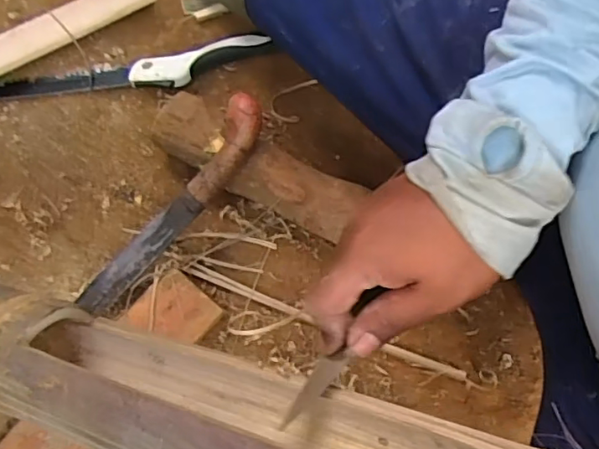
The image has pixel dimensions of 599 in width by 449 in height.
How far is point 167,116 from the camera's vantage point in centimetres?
68.9

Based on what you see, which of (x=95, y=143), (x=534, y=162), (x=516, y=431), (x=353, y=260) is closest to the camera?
(x=534, y=162)

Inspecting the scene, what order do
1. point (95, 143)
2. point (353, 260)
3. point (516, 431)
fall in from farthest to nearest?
point (95, 143) → point (516, 431) → point (353, 260)

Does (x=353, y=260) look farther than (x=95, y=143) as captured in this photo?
No

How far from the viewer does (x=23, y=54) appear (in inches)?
29.78

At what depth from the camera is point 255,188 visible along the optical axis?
2.201 feet

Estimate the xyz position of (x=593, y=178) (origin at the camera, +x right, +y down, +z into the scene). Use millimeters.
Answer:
(146, -23, 277)

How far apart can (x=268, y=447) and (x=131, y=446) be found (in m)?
0.084

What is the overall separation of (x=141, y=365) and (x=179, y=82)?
18.35 inches

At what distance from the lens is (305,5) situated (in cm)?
58.6

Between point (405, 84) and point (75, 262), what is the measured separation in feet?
1.541

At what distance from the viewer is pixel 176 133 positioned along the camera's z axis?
0.689 metres

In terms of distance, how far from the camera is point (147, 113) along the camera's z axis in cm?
76.9

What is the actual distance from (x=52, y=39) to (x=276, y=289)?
449mm

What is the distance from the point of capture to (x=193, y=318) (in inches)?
25.82

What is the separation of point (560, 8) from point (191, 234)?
0.533 m

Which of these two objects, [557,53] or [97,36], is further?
[97,36]

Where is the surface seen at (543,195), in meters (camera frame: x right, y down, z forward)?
(0.124, -0.015, 0.283)

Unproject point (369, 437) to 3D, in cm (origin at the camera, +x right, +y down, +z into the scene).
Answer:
(4.0, 12.2, 32.2)

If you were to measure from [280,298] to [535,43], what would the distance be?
0.481 metres

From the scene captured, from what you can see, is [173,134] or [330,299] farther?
[173,134]

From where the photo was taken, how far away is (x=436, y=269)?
28.8 cm

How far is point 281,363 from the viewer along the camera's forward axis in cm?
67.4
